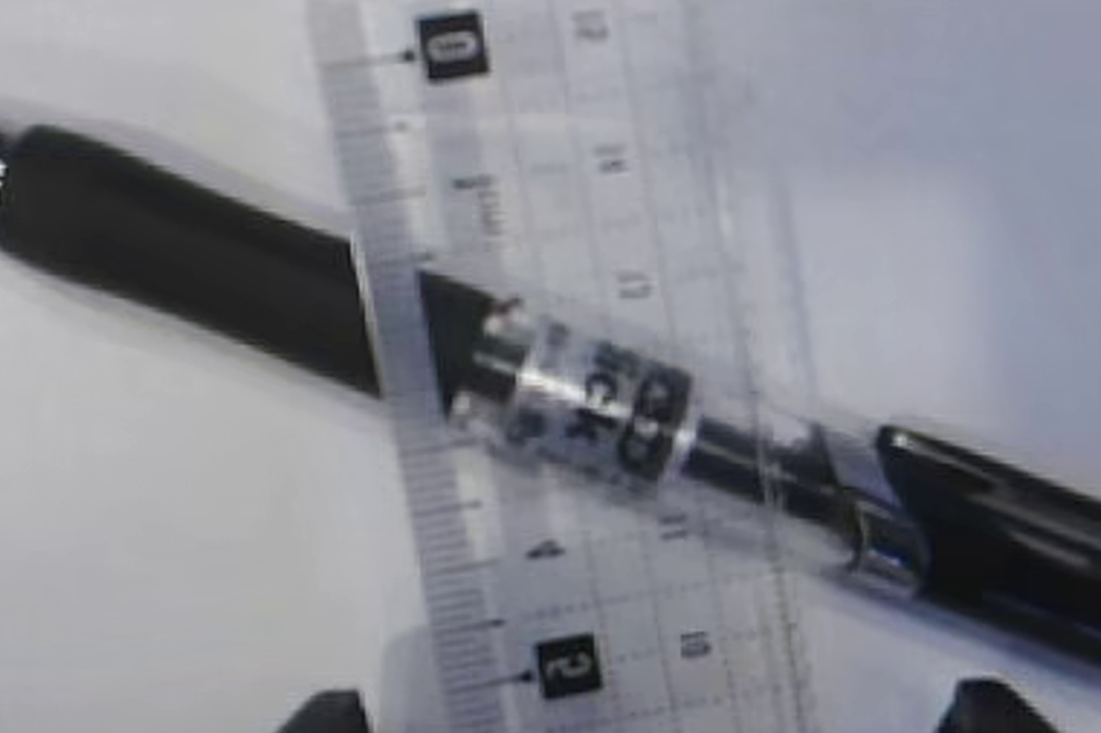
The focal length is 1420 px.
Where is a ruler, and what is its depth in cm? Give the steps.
Location: (520, 114)
Endpoints: (431, 620), (775, 553)
Size in the image = √((775 − 431)² + (620 − 553)²) = 350 px
Actual size ≈ 3.2 cm
Depth = focal length × actual size / size in the image = 1420 × 3.2 / 350 = 13.0 cm
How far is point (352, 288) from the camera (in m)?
0.12
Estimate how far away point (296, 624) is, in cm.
12.9
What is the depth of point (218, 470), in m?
0.13
